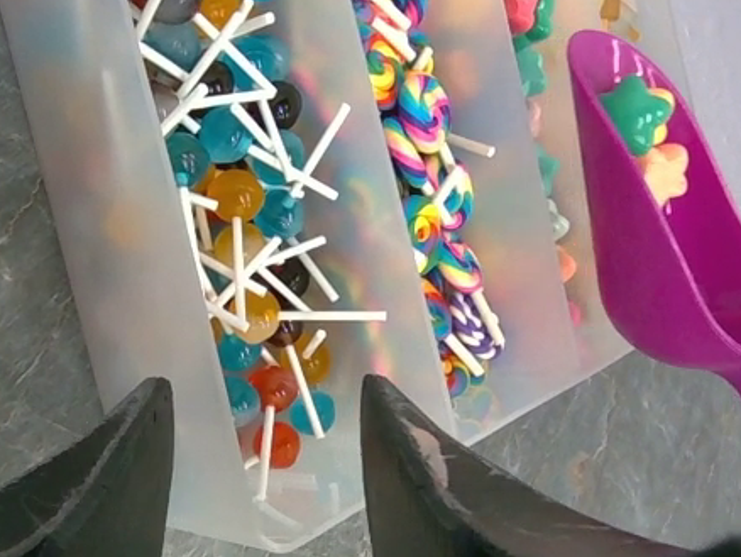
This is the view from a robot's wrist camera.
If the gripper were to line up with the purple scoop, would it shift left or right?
right
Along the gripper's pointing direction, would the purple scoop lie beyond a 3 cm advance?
Yes
